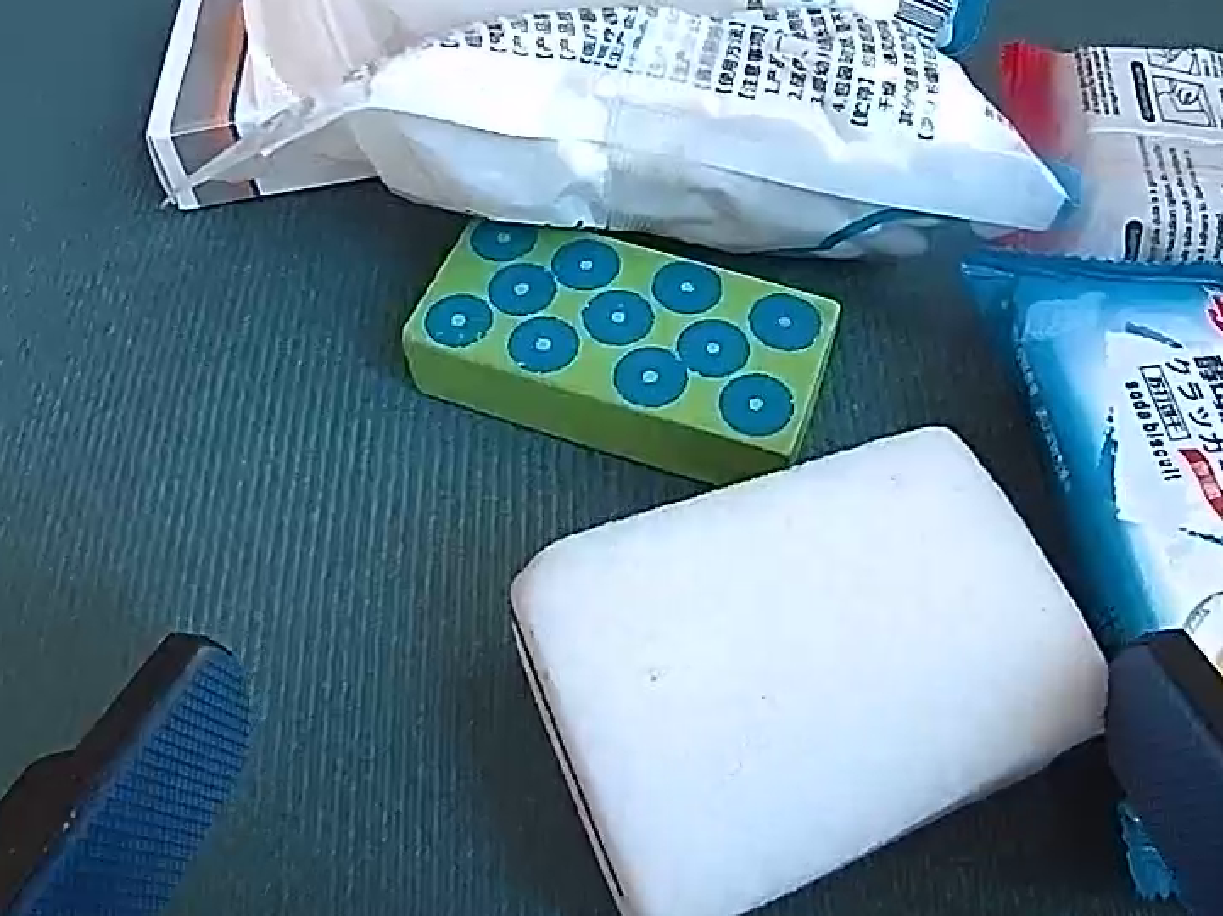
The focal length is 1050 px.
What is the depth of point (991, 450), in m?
0.157
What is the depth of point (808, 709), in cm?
10.5
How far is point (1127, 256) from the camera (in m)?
0.159
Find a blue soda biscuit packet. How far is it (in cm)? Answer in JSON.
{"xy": [1205, 496], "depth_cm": 12.9}
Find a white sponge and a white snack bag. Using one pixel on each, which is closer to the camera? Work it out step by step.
White sponge: pixel (772, 672), depth ≈ 10.7 cm
White snack bag: pixel (743, 129), depth ≈ 14.5 cm
Comparison: 10.7 < 14.5
Closer to the camera: white sponge
